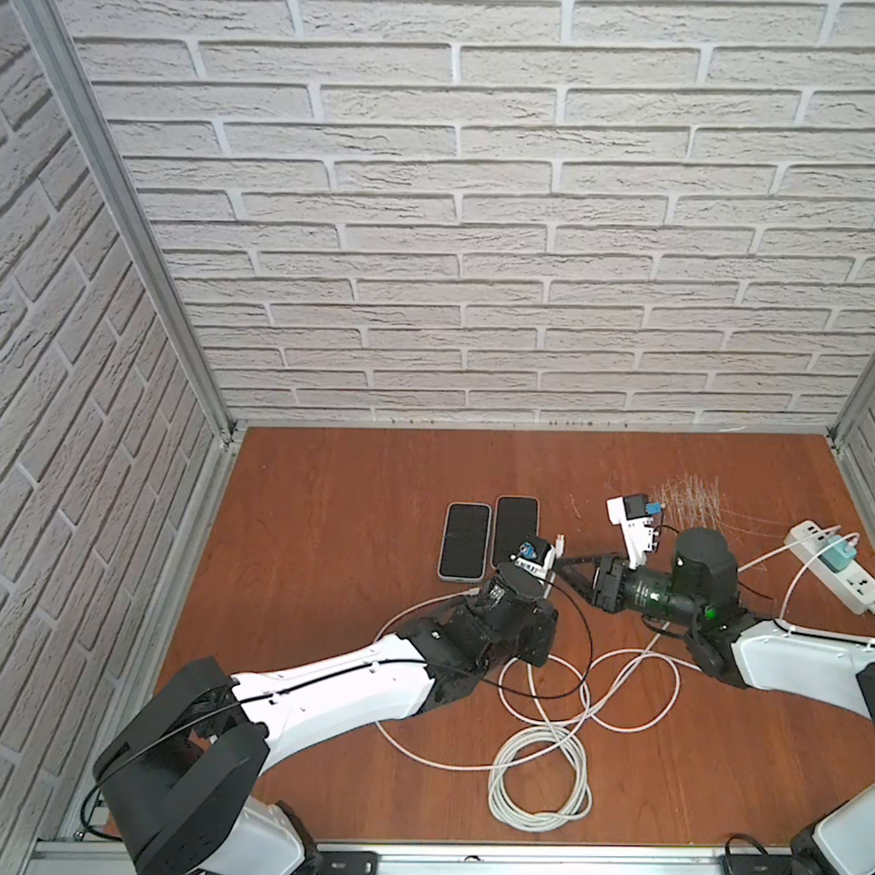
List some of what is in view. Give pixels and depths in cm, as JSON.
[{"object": "teal charger plug", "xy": [837, 557], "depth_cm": 97.5}]
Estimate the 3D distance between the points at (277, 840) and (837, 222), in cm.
106.3
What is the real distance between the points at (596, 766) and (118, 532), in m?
0.748
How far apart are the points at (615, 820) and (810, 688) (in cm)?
34.7
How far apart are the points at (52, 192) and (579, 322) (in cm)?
74.7
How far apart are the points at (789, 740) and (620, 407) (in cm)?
63.6
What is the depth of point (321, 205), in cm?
93.7
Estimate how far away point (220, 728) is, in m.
0.479
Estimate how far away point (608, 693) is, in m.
0.902
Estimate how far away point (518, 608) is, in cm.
65.3
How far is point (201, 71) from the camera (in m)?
0.805
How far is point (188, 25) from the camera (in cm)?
76.6
